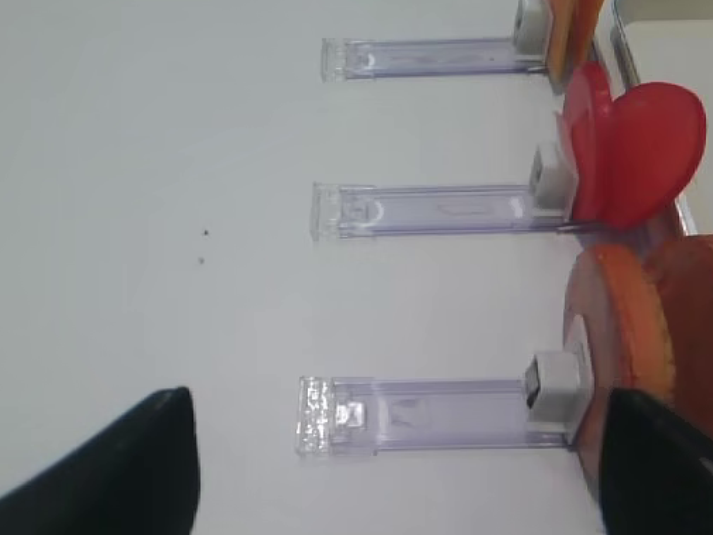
Measure the point at x=37, y=239 to the point at x=494, y=270, straight line.
[A] 0.265 m
[B] 0.062 m
[C] 0.129 m
[D] 0.547 m
[A] 0.265 m

Let me know the depth of the point at x=335, y=64.
[A] 0.492 m
[B] 0.997 m
[A] 0.492 m

Which is farther out, the point at x=242, y=384 or the point at x=37, y=239?
[A] the point at x=242, y=384
[B] the point at x=37, y=239
[B] the point at x=37, y=239

Check: the point at x=256, y=417 nearer than 0.4 m to camera?
[A] Yes
[B] No
[A] Yes

Could you work out the distance between the point at x=640, y=376 and the point at x=256, y=417?
[A] 0.395 m
[B] 0.183 m
[C] 0.269 m
[D] 0.581 m
[B] 0.183 m

dist the point at x=242, y=384 to the point at x=335, y=64?
[A] 0.691 m
[B] 0.416 m
[C] 1.148 m
[D] 0.250 m
[D] 0.250 m

